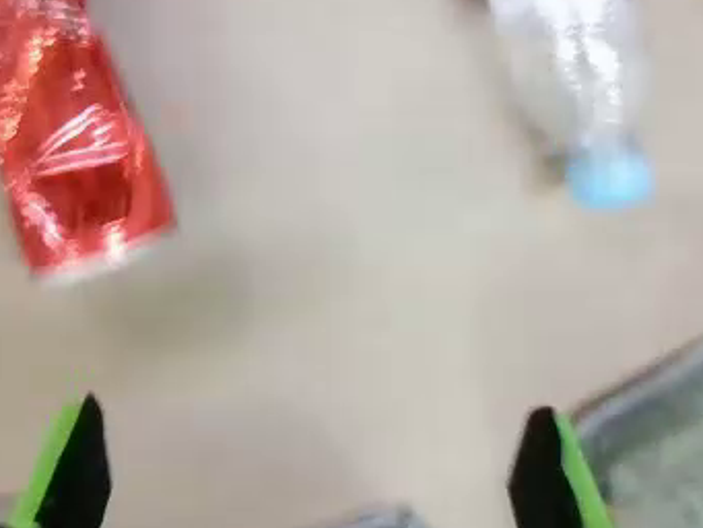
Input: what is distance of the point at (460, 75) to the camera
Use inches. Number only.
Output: 11.2
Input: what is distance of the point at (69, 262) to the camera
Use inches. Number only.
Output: 8.3
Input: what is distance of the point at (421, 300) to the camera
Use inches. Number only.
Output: 11.8
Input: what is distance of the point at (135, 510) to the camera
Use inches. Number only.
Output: 11.1
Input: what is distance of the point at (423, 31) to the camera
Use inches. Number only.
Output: 10.9
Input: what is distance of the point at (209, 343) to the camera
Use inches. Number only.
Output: 10.9
